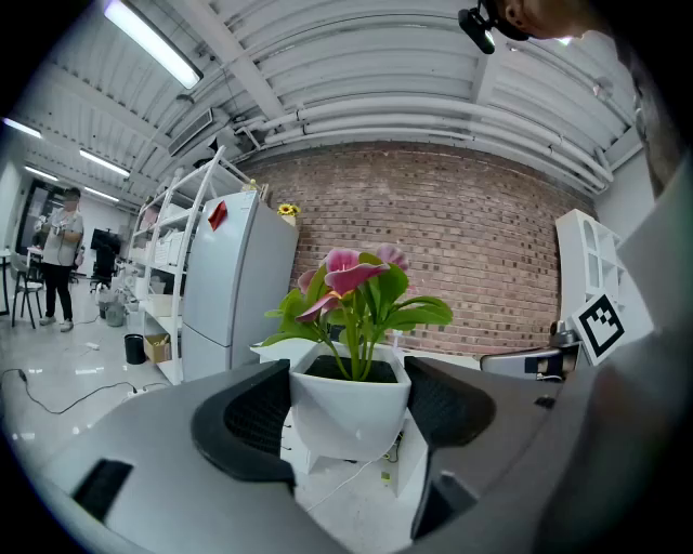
the flower pot located at (350,413) camera depth	0.073 m
depth to pixel (492,314)	0.925 m
pixel (236,155) or pixel (432,150) farther away	pixel (236,155)
estimated depth of pixel (429,222)	1.125 m
straight-line distance the flower pot located at (350,413) to pixel (278,372)	0.045 m
depth reading for pixel (348,176)	1.348 m
camera-to-pixel (278,372) distance	0.074 m
